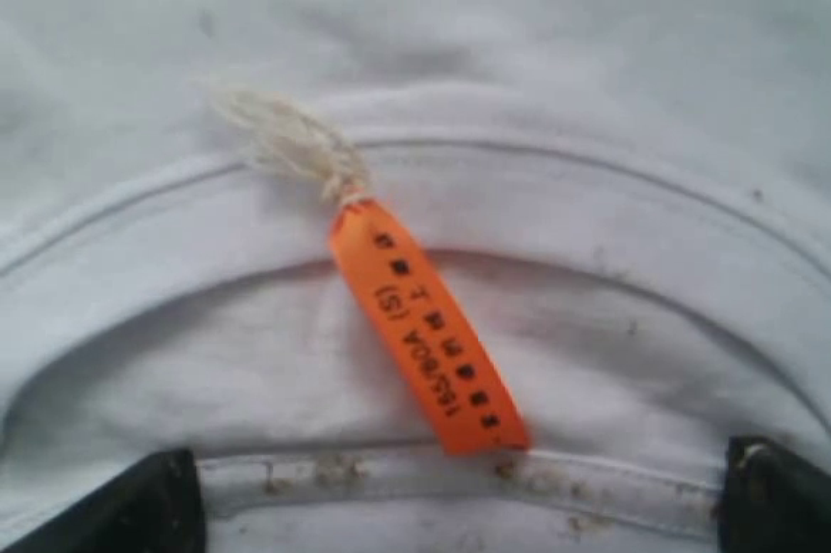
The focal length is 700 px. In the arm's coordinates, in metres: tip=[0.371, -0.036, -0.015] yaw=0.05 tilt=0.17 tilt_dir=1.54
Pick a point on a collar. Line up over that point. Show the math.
Collar: at (470, 489)
Spot straight below the gripper: (462, 496)
Error right in the image ≈ 0.001 m
Error up in the image ≈ 0.002 m
Image right, in the arm's axes = (cos(yaw), sin(yaw)) = (cos(0.05), sin(0.05)) = (0.999, 0.050)
Image up, in the arm's axes = (-sin(yaw), cos(yaw)) = (-0.050, 0.999)
Move = error right * image right + error up * image up = 0.001 * (0.999, 0.050) + 0.002 * (-0.050, 0.999) = (0.001, 0.002) m
Goal = tip + move = (0.371, -0.036) + (0.001, 0.002) = (0.372, -0.034) m
Distance to move = sqrt(0.001^2 + 0.002^2) = 0.002 m
Lined up before the move (within 0.02 m)? 0.002 < 0.02, so yes
